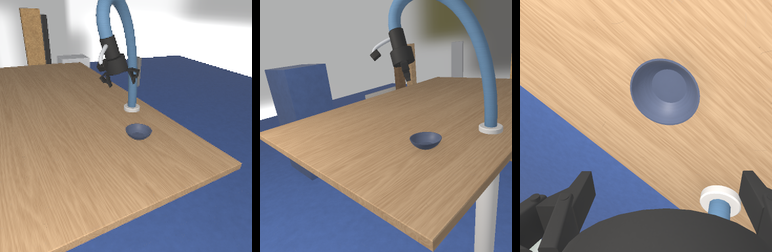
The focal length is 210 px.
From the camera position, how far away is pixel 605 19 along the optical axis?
0.341 m

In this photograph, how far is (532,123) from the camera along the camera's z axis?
199.5 centimetres

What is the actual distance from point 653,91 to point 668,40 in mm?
93

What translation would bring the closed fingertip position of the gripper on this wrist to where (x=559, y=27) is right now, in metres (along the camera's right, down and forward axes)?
(-0.164, -0.209, 0.249)

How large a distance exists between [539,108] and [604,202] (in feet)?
3.976

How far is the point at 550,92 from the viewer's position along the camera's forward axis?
0.482m

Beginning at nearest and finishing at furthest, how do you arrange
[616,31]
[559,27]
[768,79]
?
1. [768,79]
2. [616,31]
3. [559,27]

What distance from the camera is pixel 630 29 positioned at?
334 millimetres

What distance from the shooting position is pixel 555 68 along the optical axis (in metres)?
0.438

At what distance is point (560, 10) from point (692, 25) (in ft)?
0.734

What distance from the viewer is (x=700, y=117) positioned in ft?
1.237

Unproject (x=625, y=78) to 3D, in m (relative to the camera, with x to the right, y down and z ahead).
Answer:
(-0.037, -0.088, 0.388)

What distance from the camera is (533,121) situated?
6.440ft

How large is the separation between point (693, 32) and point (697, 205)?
0.405 m

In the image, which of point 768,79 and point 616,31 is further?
point 616,31

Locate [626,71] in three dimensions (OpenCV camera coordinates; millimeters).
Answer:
(-35, -98, 381)

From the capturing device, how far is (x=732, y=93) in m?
0.330

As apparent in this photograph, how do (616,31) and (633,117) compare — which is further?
(633,117)

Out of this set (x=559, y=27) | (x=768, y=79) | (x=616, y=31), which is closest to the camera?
(x=768, y=79)

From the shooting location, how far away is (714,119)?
0.370 m

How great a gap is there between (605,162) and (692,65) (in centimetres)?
170.8

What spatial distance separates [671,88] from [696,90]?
5.6cm

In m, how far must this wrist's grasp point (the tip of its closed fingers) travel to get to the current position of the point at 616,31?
0.292

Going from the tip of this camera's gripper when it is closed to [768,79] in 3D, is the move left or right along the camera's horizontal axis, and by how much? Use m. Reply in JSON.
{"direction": "right", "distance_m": 0.167}

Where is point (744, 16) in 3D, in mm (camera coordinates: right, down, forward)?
(128, -144, 268)
